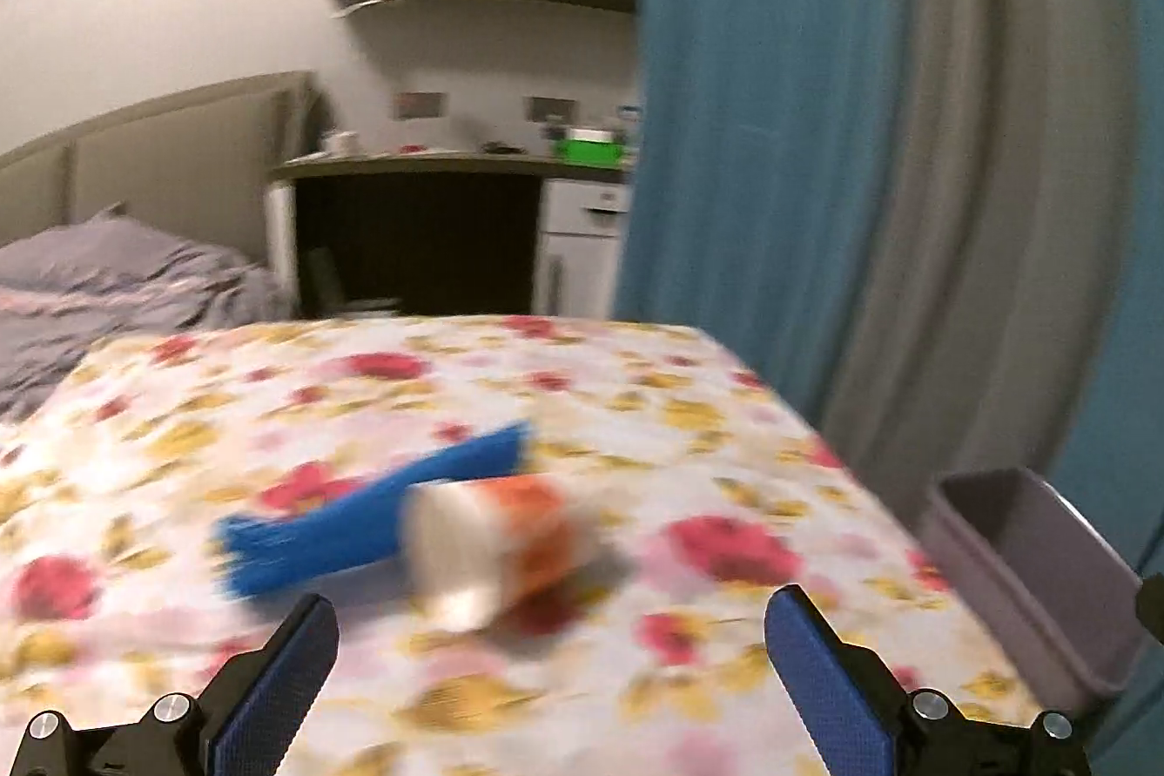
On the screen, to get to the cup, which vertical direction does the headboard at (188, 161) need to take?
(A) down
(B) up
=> A
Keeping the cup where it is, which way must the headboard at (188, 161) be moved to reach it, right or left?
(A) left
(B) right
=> B
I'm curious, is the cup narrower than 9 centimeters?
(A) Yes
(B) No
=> A
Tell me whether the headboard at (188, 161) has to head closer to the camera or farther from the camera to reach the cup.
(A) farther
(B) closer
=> B
